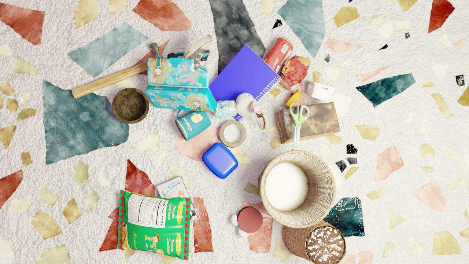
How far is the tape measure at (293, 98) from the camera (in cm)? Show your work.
Opposite edges: (299, 91), (287, 107)
Actual size ≈ 7.0 cm
Apparent size = √((299 - 287)² + (107 - 91)²) = 20 px
Focal length ≈ 340 px
Depth = focal length · actual size / apparent size = 340 · 7.0 / 20 = 119.0 cm
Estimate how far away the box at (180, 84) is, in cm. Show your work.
Opposite edges: (145, 92), (211, 92)
Actual size ≈ 21.3 cm
Apparent size = 211 - 145 = 66 px
Depth = focal length · actual size / apparent size = 340 · 21.3 / 66 = 109.7 cm
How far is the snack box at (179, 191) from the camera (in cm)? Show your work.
Opposite edges: (173, 178), (192, 221)
Actual size ≈ 15.5 cm
Apparent size = √((192 - 173)² + (221 - 178)²) = 47 px
Depth = focal length · actual size / apparent size = 340 · 15.5 / 47 = 112.1 cm
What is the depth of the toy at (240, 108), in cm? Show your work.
Opposite edges: (215, 109), (265, 123)
Actual size ≈ 17.6 cm
Apparent size = √((265 - 215)² + (123 - 109)²) = 52 px
Depth = focal length · actual size / apparent size = 340 · 17.6 / 52 = 115.1 cm
